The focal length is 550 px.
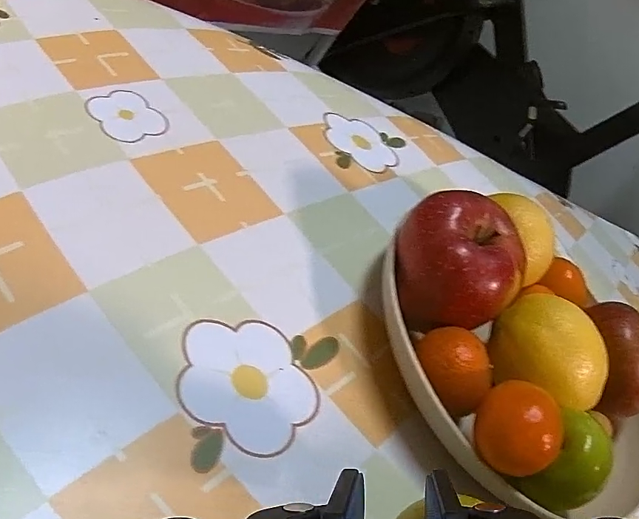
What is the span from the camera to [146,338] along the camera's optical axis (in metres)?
0.187

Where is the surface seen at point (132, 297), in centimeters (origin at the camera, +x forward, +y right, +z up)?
(19.4, -6.8, -1.2)

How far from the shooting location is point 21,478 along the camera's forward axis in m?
0.134

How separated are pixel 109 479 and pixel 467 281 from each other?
152 millimetres

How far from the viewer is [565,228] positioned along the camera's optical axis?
1.494 ft

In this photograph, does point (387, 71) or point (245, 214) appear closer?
point (245, 214)

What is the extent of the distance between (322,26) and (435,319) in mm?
1105

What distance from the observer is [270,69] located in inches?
14.13

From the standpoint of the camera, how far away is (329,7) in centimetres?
113.1

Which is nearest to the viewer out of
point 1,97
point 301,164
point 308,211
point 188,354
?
point 188,354

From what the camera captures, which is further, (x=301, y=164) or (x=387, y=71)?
(x=387, y=71)

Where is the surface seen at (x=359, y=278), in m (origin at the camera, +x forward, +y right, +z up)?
(0.265, 0.019, -0.009)

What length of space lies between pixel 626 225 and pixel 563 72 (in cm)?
43.8

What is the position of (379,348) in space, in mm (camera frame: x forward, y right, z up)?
(241, 26, -39)

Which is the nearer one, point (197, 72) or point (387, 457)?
point (387, 457)

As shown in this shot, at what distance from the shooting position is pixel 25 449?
14.0 cm

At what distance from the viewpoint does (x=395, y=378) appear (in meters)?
0.234

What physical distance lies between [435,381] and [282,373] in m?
0.059

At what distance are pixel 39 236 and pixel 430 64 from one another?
1.196 metres

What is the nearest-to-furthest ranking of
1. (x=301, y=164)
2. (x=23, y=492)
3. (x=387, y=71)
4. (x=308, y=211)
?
(x=23, y=492) < (x=308, y=211) < (x=301, y=164) < (x=387, y=71)

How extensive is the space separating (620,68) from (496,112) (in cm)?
36.9

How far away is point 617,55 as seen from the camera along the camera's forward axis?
3.905ft

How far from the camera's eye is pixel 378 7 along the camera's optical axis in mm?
1256
